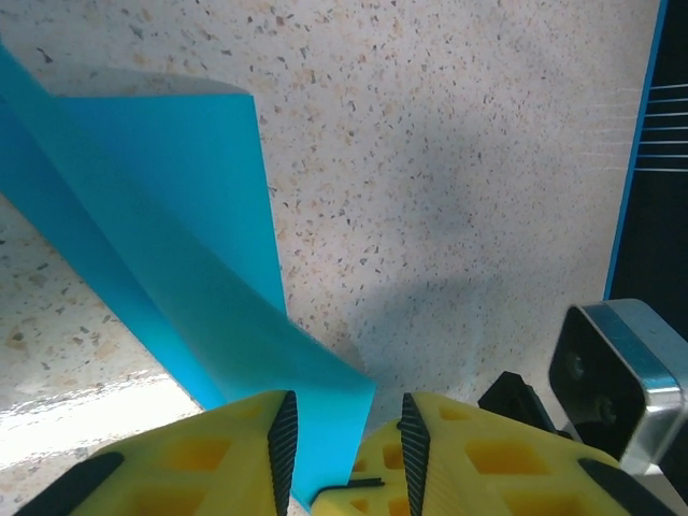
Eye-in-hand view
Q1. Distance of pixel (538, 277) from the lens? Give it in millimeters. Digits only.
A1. 355

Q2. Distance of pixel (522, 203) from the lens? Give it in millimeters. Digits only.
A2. 304

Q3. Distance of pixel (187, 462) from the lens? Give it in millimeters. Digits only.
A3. 69

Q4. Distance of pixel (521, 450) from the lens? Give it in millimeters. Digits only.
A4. 66

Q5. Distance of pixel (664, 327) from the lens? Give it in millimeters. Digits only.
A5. 127

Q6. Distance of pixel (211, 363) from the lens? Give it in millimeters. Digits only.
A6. 121

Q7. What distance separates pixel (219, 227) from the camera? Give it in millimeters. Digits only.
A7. 129

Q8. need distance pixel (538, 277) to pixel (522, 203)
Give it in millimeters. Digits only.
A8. 83

